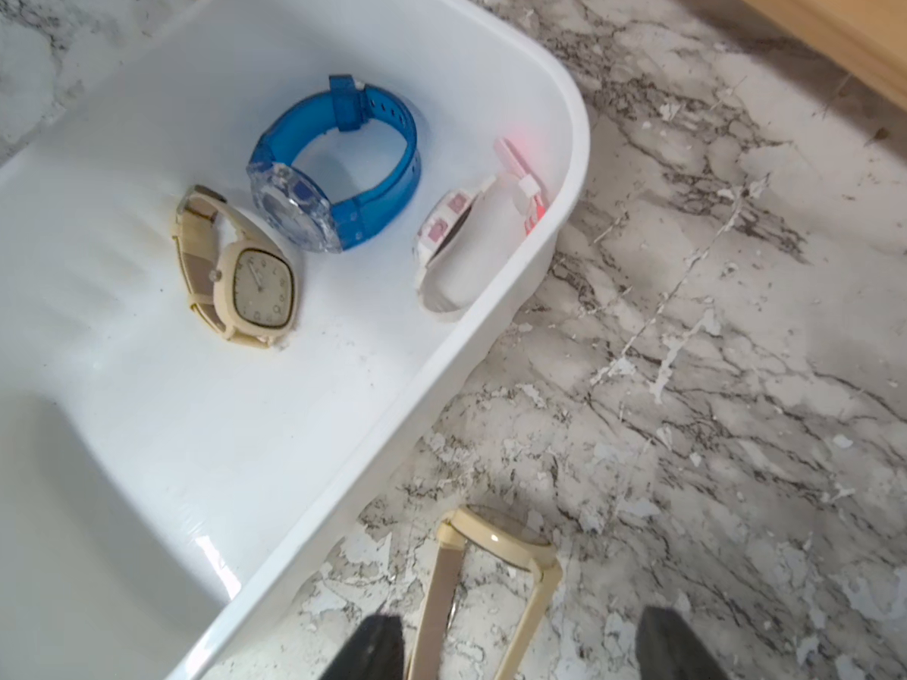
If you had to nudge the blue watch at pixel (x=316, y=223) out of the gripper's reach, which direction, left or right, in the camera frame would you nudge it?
Left.

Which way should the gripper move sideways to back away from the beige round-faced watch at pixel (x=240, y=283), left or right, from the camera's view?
Right.

